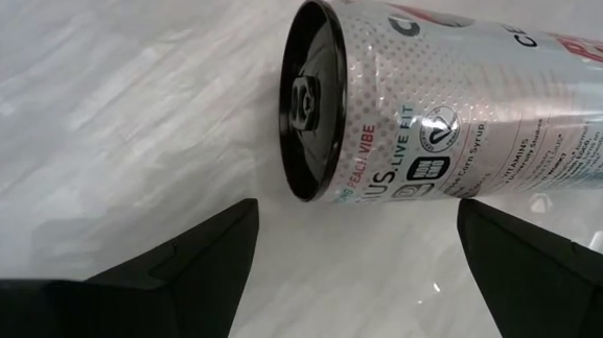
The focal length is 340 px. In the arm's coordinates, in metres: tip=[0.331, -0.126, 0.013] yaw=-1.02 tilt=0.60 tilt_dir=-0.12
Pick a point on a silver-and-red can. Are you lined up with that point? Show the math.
Silver-and-red can: at (458, 110)
Where the gripper would land if lowered vertically: (330, 209)
Error right in the picture ≈ 0.010 m
Error up in the picture ≈ 0.026 m
Picture right, in the arm's axes = (cos(yaw), sin(yaw)) = (cos(-1.02), sin(-1.02)) = (0.523, -0.852)
Picture up, in the arm's axes = (-sin(yaw), cos(yaw)) = (0.852, 0.523)
Move = error right × picture right + error up × picture up = 0.010 × (0.523, -0.852) + 0.026 × (0.852, 0.523) = (0.027, 0.005) m
Goal = tip + move = (0.331, -0.126) + (0.027, 0.005) = (0.358, -0.121) m
Distance to move = √(0.027² + 0.005²) = 0.027 m
Lined up (within 0.02 m)? 0.027 ≥ 0.02, so no
